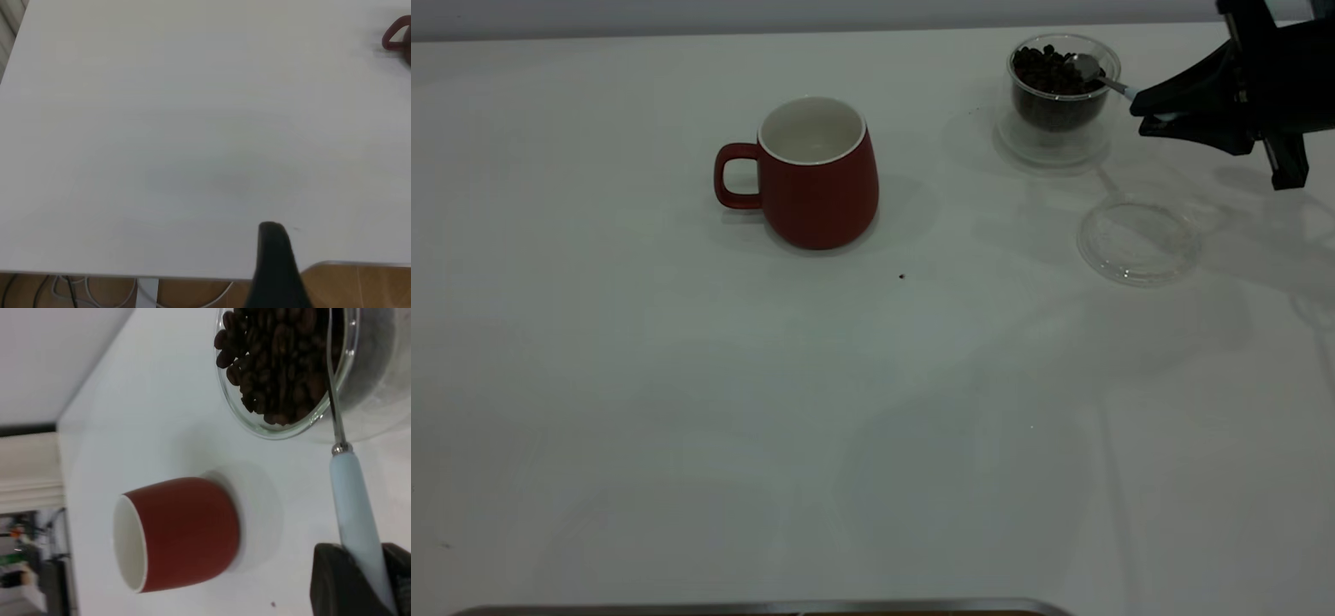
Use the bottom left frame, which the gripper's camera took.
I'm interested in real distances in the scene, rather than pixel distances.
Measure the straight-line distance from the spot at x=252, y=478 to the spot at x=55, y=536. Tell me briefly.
Estimated: 122.0 cm.
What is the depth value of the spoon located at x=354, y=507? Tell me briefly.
Somewhere near 12.1 cm.
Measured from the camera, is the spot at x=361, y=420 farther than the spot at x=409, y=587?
Yes.
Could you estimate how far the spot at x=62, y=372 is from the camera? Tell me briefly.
Roughly 63.3 cm from the viewpoint.
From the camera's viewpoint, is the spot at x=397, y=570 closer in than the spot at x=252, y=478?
Yes.
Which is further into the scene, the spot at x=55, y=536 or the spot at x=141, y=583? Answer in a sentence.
The spot at x=55, y=536 lies farther out.
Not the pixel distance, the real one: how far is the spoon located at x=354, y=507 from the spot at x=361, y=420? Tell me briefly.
~12.2 cm
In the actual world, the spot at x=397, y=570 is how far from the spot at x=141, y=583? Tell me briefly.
Around 24.1 cm.
